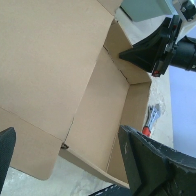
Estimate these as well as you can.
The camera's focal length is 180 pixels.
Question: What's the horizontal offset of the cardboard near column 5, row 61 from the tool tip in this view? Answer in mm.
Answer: left 71 millimeters

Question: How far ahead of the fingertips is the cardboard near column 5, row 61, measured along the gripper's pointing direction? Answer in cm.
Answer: about 7.7 centimeters

